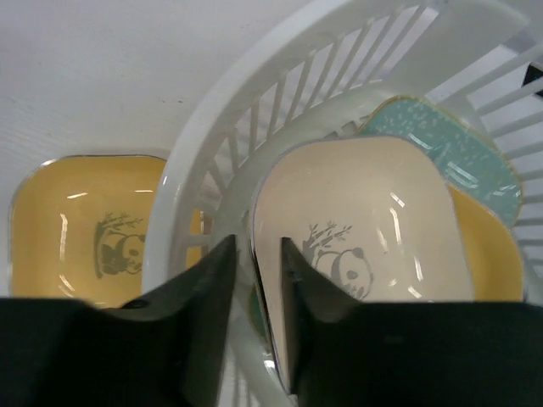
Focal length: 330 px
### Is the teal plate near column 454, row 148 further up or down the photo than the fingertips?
up

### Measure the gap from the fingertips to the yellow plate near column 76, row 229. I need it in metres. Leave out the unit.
0.212

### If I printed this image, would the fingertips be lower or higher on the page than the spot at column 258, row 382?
higher

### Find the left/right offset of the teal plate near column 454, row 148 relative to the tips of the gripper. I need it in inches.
right: 5.7

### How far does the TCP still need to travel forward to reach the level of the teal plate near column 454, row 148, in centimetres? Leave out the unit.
11.5

